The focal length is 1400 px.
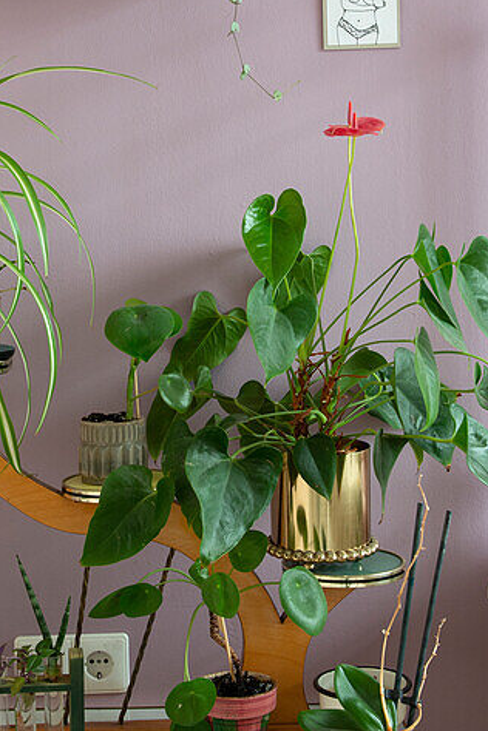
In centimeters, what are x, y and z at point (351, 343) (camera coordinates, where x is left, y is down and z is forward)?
(-15, -3, 204)

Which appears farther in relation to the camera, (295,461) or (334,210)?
(334,210)

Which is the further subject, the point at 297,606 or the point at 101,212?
the point at 101,212

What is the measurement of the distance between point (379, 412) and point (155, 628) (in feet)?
1.85

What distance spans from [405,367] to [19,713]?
72cm

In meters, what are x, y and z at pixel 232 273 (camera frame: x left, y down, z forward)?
(0.02, -0.14, 2.20)

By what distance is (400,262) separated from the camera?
221 centimetres

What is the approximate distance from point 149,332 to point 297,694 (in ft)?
1.90

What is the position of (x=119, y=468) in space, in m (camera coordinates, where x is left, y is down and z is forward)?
(0.17, 0.14, 1.93)

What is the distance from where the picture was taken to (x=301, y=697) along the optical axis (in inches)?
81.7

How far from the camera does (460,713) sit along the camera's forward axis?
2332 mm

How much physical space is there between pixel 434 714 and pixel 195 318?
82 centimetres

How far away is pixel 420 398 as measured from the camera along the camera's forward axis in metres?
1.91

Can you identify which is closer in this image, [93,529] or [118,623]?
[93,529]

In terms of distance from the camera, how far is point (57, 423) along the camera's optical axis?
2.19 metres

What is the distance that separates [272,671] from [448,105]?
90 cm

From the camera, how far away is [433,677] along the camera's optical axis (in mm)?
2312

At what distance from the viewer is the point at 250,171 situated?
2.18 metres

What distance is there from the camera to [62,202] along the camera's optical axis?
6.57 ft

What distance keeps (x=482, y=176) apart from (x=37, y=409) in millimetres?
791

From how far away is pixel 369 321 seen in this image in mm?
2223
